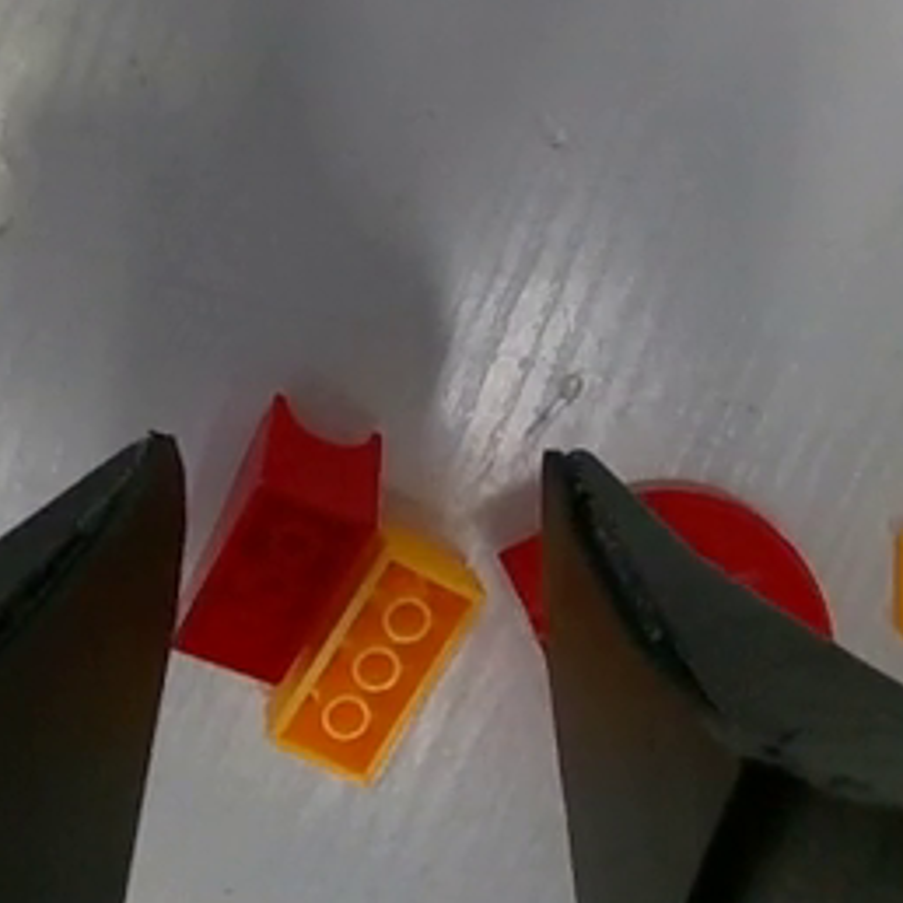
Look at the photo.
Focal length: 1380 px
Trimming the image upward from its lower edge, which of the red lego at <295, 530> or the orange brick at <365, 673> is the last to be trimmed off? The red lego
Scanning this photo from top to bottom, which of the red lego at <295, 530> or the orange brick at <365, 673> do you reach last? The orange brick
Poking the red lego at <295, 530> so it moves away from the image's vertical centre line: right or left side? Right
